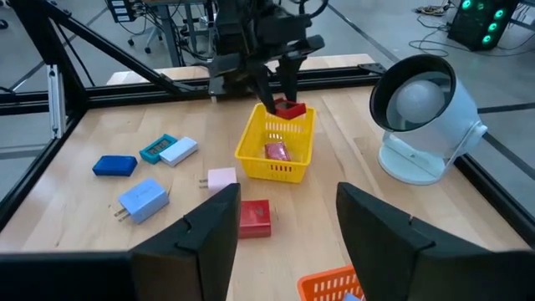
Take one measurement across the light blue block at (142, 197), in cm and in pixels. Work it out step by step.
Physical span ≈ 5.0 cm
Edges: (135, 186), (154, 213)
Span in pixels = √((154 − 135)² + (213 − 186)²) = 33 px
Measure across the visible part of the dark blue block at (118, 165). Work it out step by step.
Physical span ≈ 6.7 cm
Edges: (94, 165), (135, 165)
Span in pixels = 135 − 94 = 41 px
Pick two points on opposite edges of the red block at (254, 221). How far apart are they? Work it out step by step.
Physical span ≈ 4.7 cm
Edges: (254, 201), (254, 237)
Span in pixels = 237 − 201 = 36 px
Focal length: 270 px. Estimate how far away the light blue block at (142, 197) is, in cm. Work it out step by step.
Distance from the camera = focal length × physical span ÷ span in pixels = 270 × 5.0 ÷ 33 = 40.9 cm
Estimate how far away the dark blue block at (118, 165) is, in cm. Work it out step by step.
Distance from the camera = focal length × physical span ÷ span in pixels = 270 × 6.7 ÷ 41 = 44.1 cm
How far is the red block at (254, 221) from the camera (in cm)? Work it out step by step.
Distance from the camera = focal length × physical span ÷ span in pixels = 270 × 4.7 ÷ 36 = 35.2 cm
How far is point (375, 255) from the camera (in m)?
0.076
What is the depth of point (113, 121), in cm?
58.4
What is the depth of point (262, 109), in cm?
51.4
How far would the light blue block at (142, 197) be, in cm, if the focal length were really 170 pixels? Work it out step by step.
Distance from the camera = focal length × physical span ÷ span in pixels = 170 × 5.0 ÷ 33 = 25.8 cm
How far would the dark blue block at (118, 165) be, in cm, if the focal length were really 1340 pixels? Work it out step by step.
Distance from the camera = focal length × physical span ÷ span in pixels = 1340 × 6.7 ÷ 41 = 219.0 cm
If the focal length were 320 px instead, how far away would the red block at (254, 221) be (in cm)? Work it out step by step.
Distance from the camera = focal length × physical span ÷ span in pixels = 320 × 4.7 ÷ 36 = 41.8 cm
